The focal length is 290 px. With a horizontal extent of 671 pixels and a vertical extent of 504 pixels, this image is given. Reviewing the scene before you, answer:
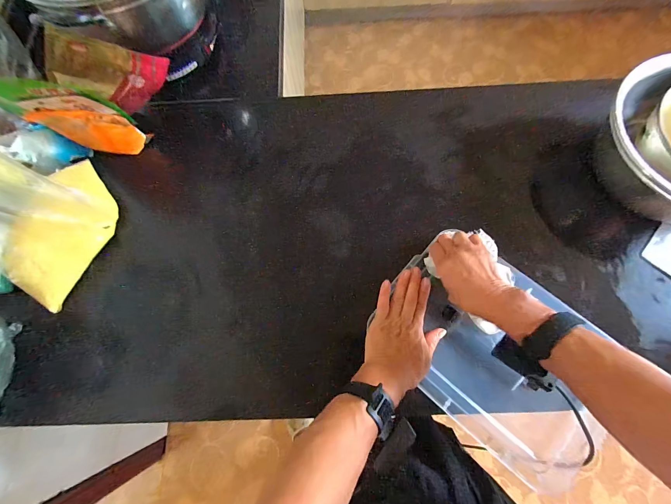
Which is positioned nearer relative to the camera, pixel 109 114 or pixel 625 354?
pixel 625 354

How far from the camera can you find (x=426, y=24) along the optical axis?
1489 mm

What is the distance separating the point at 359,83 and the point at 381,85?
0.11 m

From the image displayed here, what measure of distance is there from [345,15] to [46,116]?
1561mm

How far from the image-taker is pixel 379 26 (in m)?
1.53

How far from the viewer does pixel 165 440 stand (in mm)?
1094

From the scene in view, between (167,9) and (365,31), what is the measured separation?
133.8 centimetres

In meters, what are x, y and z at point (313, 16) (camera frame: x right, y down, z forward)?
(-0.112, -1.225, 1.519)

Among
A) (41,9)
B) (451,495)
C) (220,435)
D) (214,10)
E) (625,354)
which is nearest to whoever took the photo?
(625,354)

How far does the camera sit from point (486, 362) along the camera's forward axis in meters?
0.44

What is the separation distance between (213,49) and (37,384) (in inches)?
27.33

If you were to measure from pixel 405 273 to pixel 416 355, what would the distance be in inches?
4.85

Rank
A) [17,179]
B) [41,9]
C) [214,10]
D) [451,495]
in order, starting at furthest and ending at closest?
[214,10] > [41,9] > [17,179] > [451,495]

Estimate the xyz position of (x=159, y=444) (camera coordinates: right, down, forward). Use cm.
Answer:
(-65.7, 71.5, 108.9)

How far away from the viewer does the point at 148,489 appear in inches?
42.15

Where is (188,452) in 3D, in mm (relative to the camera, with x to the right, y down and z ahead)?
(-560, 766, 1116)

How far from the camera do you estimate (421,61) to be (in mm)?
1421

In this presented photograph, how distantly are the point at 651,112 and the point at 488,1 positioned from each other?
1.45 metres

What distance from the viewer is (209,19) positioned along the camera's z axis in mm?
584

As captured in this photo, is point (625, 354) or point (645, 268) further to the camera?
point (645, 268)

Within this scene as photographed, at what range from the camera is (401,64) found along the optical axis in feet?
4.70

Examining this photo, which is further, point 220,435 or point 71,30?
point 220,435

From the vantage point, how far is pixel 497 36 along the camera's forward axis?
1509mm
